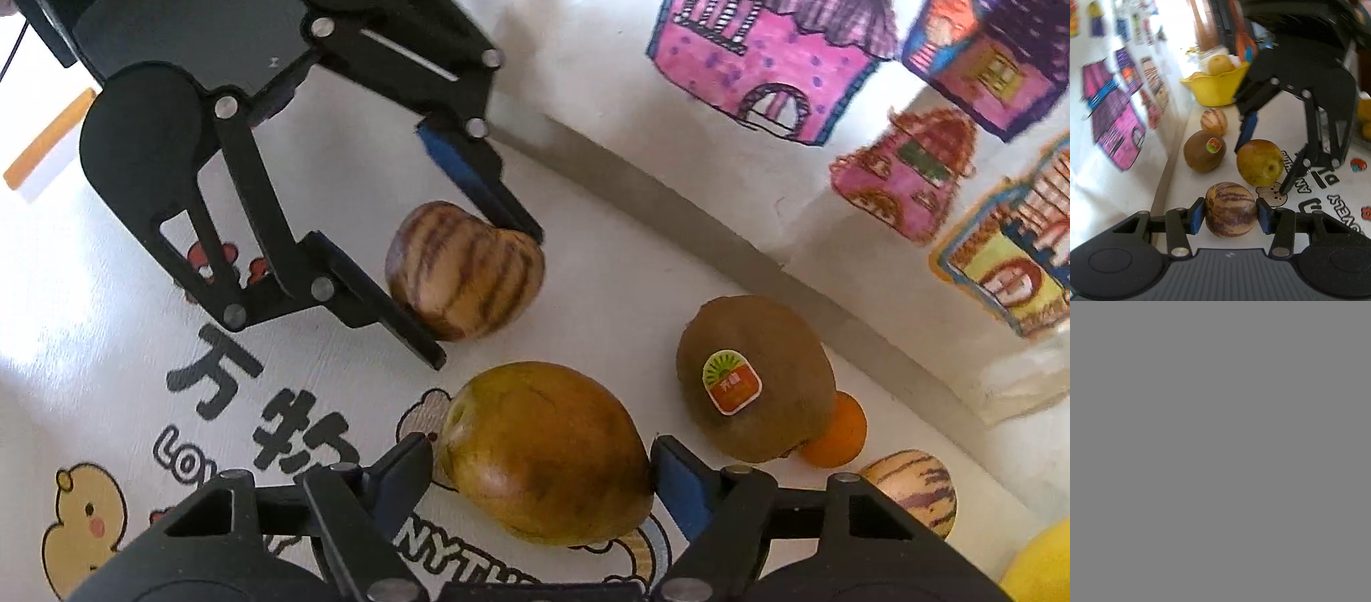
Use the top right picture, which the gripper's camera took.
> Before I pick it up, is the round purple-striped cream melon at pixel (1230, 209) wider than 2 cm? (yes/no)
Yes.
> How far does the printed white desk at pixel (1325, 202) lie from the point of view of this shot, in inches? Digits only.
6.1
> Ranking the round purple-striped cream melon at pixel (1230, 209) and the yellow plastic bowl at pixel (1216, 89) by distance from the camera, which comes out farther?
yellow plastic bowl
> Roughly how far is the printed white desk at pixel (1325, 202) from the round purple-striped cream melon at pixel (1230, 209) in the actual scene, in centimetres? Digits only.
10.3
